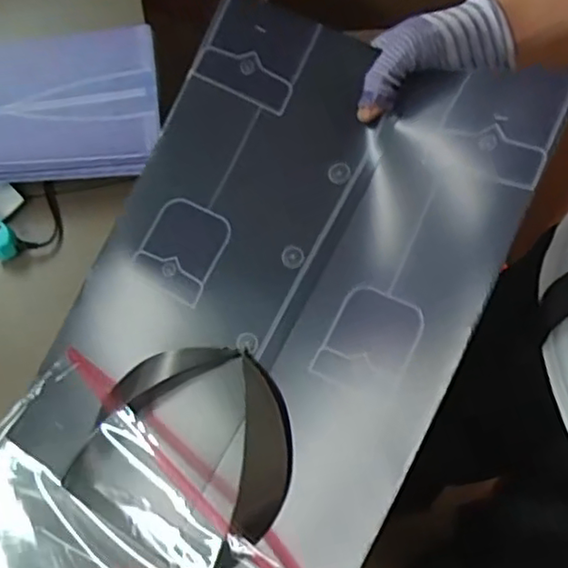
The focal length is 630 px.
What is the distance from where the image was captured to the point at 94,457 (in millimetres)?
454

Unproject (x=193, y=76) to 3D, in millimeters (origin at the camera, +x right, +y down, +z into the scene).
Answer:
(-70, -158, 487)

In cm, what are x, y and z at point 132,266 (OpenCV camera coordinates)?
(-11.7, -1.3, 47.9)

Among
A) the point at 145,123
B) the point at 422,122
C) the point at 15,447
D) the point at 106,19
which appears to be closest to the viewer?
the point at 422,122

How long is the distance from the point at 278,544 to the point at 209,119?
31.1 centimetres

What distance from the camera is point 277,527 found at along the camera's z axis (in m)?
0.41

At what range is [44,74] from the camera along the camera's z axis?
2.333 ft

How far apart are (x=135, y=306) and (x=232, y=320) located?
0.08 m

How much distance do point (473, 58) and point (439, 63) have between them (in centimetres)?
2.2

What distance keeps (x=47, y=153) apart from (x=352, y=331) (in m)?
0.39

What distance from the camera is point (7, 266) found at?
0.61 metres

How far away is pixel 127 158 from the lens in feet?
2.05

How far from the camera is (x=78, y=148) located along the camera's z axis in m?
0.63

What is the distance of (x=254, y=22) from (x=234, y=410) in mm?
285

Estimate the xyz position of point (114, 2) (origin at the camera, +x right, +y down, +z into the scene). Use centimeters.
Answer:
(-28.4, -47.0, 106.8)

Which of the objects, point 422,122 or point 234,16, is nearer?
point 422,122

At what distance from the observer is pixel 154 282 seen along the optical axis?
47.1cm

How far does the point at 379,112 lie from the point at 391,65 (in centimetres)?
3.1

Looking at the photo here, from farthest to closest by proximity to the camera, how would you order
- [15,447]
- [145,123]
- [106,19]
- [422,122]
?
1. [106,19]
2. [145,123]
3. [15,447]
4. [422,122]

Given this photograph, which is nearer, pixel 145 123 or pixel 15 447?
pixel 15 447

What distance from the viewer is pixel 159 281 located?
18.51 inches

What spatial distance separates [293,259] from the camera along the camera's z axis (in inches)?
17.42

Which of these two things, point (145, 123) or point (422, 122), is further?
point (145, 123)
